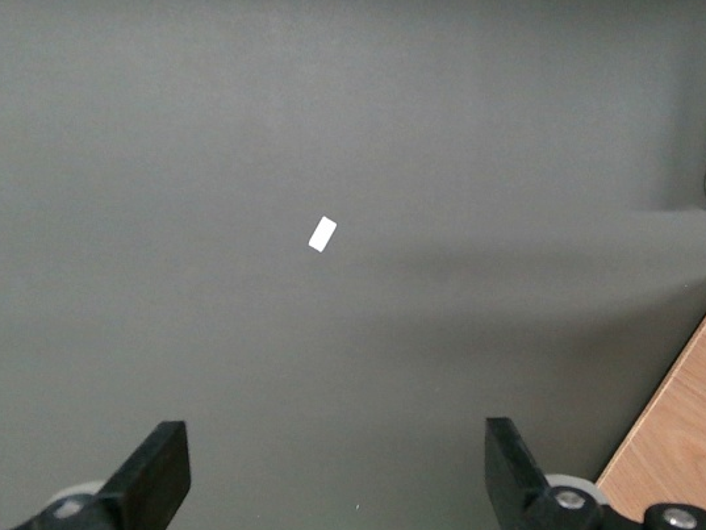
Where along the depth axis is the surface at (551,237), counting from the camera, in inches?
About 21.9 in
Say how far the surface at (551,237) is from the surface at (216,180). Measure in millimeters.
About 372 mm
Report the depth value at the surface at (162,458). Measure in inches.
About 4.9 in
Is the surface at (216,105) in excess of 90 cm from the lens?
Nope
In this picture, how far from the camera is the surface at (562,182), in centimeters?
About 54.0 cm
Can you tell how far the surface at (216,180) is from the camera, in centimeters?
About 55.4 cm
